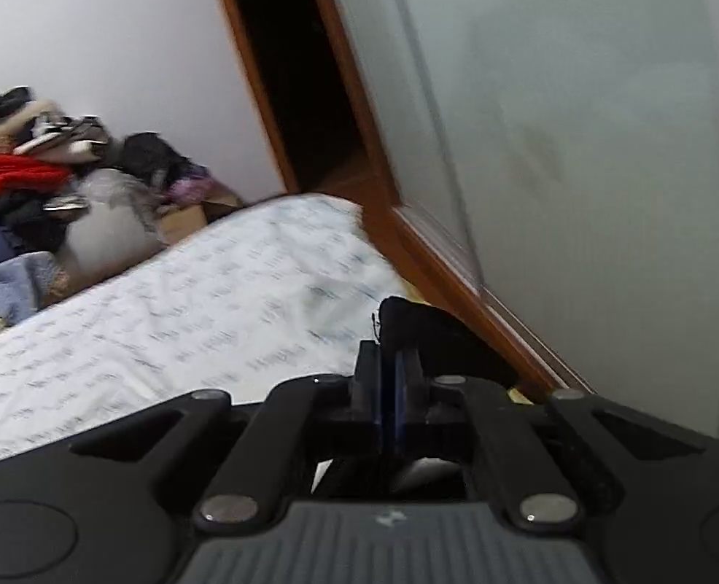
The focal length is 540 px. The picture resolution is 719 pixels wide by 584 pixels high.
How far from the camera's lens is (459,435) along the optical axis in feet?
0.296

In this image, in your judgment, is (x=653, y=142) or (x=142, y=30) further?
(x=142, y=30)

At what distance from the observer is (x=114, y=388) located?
0.513m

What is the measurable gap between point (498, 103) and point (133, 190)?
216.1 cm

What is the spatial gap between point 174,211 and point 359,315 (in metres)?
2.353

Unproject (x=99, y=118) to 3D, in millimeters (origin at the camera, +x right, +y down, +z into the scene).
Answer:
(-1423, -895, 2609)

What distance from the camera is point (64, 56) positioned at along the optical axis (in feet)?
7.974

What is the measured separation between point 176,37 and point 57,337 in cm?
239.8

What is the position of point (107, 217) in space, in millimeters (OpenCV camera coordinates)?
(-1155, -312, 2294)

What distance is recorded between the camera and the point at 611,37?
0.409m

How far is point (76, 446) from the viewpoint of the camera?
7.0cm

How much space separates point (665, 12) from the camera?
1.077ft

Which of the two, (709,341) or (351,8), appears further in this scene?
(351,8)

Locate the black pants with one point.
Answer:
(429,324)

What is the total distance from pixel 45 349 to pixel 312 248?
1.431ft

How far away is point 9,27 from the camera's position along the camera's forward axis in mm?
2273

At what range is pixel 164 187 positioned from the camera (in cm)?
257.4

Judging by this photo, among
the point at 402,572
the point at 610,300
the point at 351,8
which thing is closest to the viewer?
the point at 402,572
